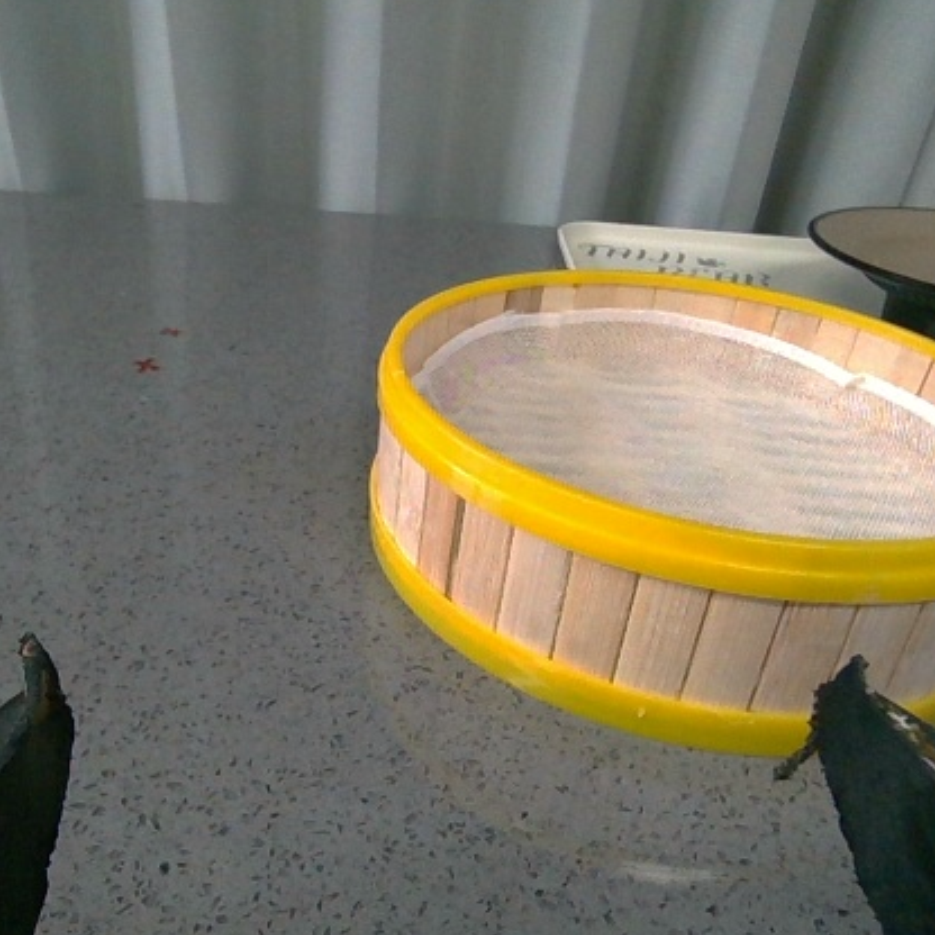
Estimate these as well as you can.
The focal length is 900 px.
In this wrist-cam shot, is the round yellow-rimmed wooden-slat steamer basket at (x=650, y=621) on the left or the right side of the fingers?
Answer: Right.
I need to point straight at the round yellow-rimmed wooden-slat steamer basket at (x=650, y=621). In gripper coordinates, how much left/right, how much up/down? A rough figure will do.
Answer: Right by 7 centimeters, down by 7 centimeters.
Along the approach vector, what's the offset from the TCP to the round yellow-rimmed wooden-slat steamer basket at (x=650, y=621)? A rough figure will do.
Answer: 11 centimeters.
